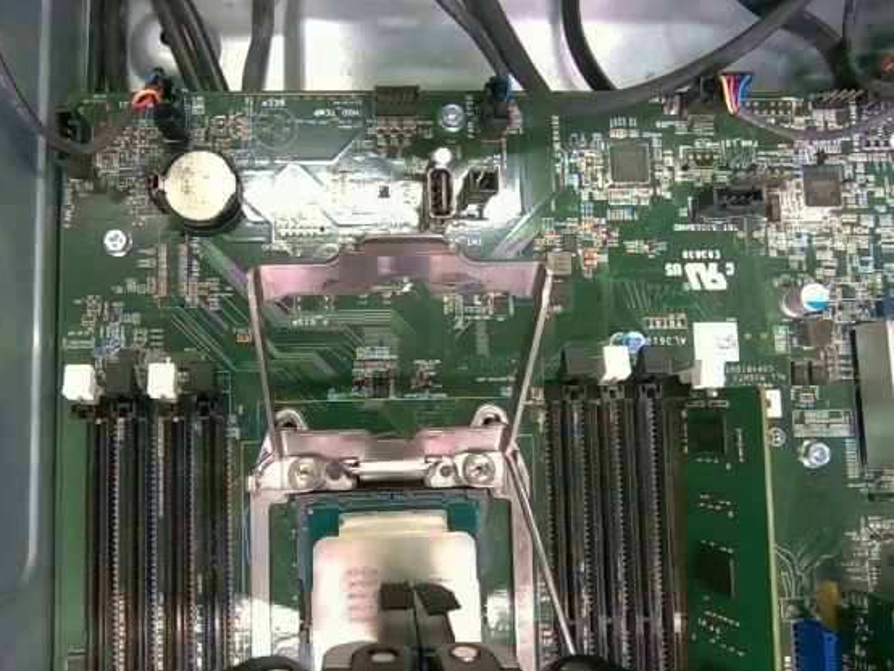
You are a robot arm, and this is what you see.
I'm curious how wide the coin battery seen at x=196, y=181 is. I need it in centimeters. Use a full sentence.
The coin battery seen at x=196, y=181 is roughly 2.4cm across.
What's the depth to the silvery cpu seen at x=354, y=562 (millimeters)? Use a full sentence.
The z-distance from the camera to the silvery cpu seen at x=354, y=562 is 165mm.
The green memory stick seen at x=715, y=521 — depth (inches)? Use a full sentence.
The green memory stick seen at x=715, y=521 appears at a camera distance of 6.2in.
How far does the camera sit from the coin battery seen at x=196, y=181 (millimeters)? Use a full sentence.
The z-distance from the camera to the coin battery seen at x=196, y=181 is 174mm.
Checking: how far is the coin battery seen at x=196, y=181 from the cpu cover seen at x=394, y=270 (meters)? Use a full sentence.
The estimated distance from the cpu cover seen at x=394, y=270 to the coin battery seen at x=196, y=181 is 0.059m.
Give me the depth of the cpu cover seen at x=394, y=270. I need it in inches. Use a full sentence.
The range from the camera to the cpu cover seen at x=394, y=270 is 7.0in.
